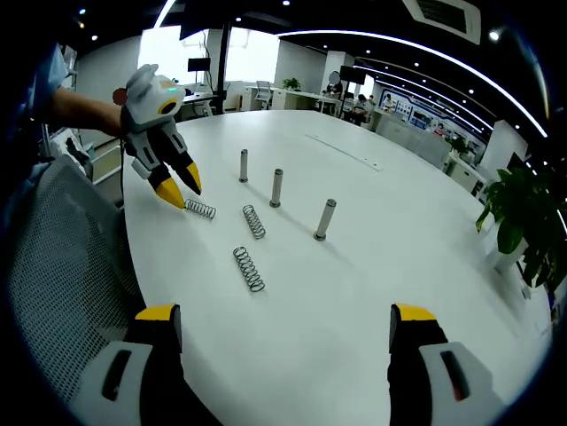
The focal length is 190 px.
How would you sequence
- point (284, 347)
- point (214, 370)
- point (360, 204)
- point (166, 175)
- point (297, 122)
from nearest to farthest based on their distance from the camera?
point (214, 370)
point (284, 347)
point (166, 175)
point (360, 204)
point (297, 122)

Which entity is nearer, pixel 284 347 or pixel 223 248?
pixel 284 347

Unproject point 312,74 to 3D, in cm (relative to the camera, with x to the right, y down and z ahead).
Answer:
(78.0, -442.7, 439.2)

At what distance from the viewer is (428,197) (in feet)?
1.358

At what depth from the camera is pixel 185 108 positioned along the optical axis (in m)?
2.083

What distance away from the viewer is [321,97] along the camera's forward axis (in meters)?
3.165

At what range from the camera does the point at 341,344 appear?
14.1 cm

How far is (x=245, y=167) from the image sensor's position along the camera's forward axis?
304mm

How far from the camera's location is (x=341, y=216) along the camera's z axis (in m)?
0.286

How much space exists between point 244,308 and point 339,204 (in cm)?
22.7

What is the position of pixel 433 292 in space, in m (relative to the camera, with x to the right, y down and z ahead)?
(0.209, 0.103, 0.189)

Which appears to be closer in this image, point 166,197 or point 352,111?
point 166,197

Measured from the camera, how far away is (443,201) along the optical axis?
0.425 metres

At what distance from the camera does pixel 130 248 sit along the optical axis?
17.8cm

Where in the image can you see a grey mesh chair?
(71, 267)

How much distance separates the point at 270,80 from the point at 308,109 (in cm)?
157.9

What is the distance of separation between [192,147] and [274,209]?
1.059 feet

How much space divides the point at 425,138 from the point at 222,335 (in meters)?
1.160
